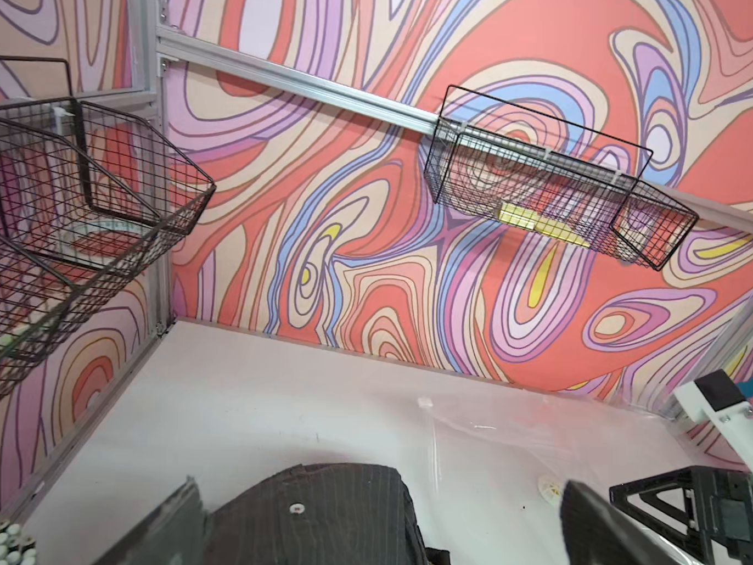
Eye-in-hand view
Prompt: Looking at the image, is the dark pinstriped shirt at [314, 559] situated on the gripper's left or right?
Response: I'm going with left.

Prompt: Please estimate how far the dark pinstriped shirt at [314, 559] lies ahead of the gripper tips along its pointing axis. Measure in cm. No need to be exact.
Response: 9 centimeters forward.

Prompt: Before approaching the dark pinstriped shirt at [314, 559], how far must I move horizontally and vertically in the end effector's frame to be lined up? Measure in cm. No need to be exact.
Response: It's 5 centimeters left and 17 centimeters down.

